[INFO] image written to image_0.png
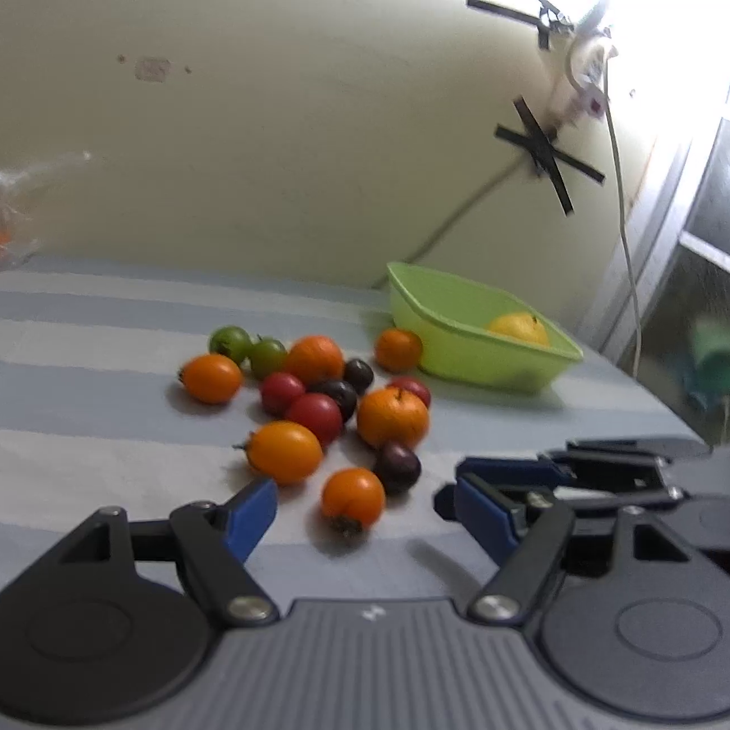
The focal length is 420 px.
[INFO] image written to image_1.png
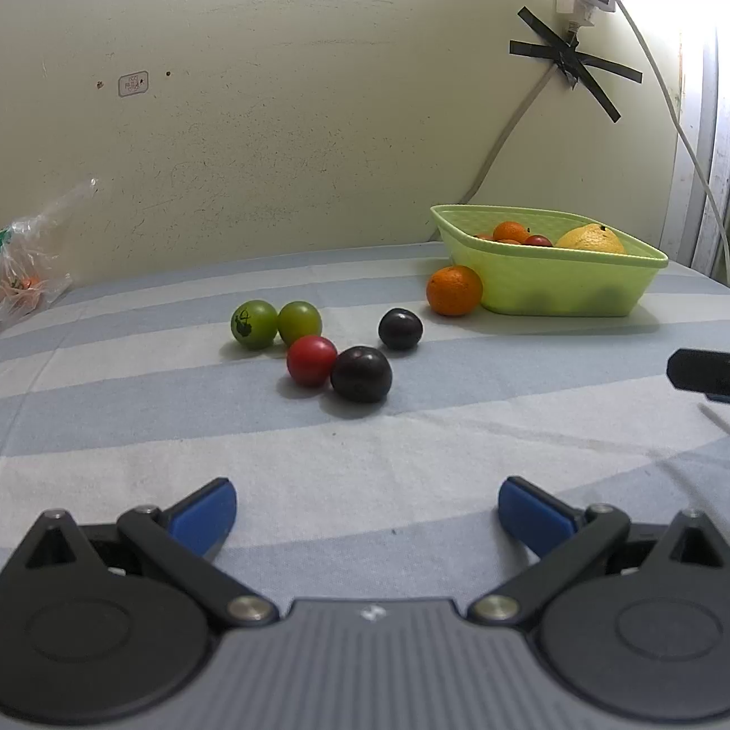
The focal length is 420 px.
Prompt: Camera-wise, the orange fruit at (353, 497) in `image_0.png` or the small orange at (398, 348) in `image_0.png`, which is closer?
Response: orange fruit

